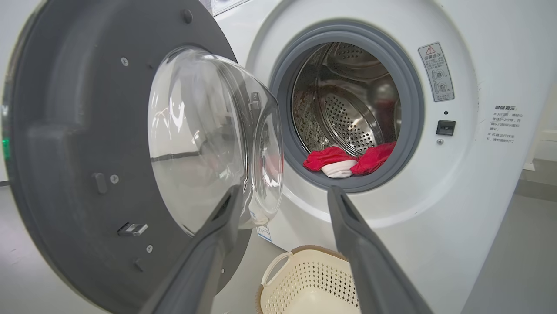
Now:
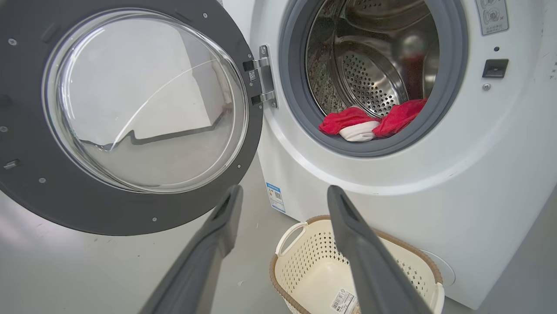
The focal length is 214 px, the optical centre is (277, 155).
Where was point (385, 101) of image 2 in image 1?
[363, 138]
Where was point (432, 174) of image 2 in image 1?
[401, 210]
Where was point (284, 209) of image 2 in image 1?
[270, 238]
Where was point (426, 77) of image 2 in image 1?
[397, 121]
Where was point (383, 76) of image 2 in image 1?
[360, 116]
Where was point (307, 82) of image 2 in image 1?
[292, 120]
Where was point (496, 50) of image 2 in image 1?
[446, 113]
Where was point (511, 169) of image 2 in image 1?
[463, 209]
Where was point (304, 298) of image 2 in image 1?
out of view
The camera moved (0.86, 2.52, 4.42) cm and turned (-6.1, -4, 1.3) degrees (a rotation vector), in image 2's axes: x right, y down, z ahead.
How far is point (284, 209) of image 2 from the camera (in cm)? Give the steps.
Match in image 1: (270, 238)
Lens distortion: small
Without the rotation = (270, 238) rotated by (6.1, 4, -1.3) degrees = (287, 213)
Shift in y = 213 - 209 = 4 px, too small to triangulate
Depth ≈ 72.8 cm
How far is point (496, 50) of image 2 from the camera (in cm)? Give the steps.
Match in image 1: (446, 113)
Lens distortion: too large to triangulate
Depth ≈ 23.6 cm
